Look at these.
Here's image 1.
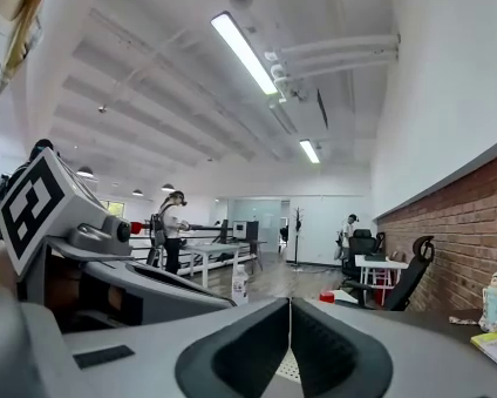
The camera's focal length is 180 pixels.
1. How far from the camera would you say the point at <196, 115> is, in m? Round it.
4.3
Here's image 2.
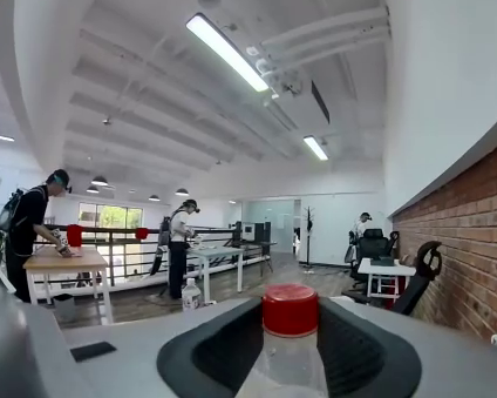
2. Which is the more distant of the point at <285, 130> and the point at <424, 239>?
point at <285, 130>
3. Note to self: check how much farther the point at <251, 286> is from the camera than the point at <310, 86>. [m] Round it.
1.3
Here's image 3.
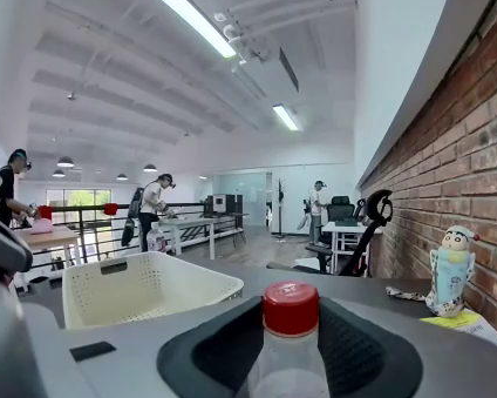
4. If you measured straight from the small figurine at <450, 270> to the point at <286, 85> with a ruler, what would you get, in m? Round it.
2.9
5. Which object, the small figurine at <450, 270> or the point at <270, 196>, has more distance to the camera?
point at <270, 196>
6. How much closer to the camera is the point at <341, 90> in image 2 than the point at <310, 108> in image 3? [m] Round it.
1.4
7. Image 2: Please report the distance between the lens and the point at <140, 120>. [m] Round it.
4.4
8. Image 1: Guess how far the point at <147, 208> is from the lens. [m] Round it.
6.1
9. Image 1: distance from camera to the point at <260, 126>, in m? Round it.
4.2
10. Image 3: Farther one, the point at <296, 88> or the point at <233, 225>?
point at <233, 225>
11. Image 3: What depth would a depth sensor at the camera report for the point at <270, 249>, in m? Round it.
3.8
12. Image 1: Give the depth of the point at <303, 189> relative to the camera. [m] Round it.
5.2
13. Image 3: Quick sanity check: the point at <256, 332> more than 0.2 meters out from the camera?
no
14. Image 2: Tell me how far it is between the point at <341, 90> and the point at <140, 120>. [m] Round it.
4.7
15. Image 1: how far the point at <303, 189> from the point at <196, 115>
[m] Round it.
3.6
